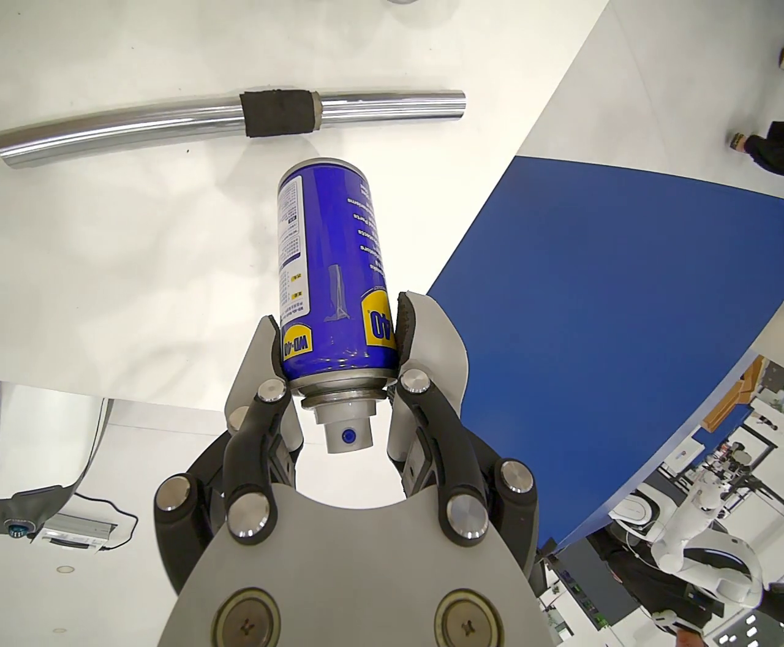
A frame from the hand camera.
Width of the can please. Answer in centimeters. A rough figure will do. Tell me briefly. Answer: 4 cm wide.
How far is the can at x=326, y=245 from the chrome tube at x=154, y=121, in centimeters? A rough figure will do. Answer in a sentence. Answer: I get 10 cm.
